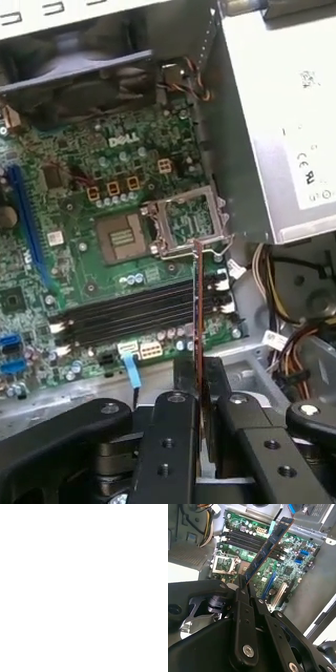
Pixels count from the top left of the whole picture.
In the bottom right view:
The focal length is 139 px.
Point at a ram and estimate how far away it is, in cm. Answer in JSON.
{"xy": [269, 546], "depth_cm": 13.8}
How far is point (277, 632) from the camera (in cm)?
8.3
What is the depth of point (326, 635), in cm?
51.5
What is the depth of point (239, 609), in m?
0.089
